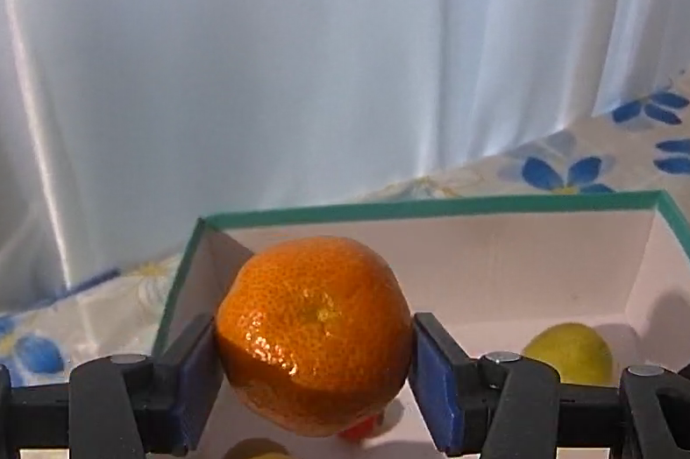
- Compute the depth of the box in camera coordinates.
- 15.1 inches
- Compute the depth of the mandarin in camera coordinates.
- 4.8 inches
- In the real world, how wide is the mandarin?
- 1.6 inches
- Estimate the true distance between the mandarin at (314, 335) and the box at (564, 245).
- 12.0 inches
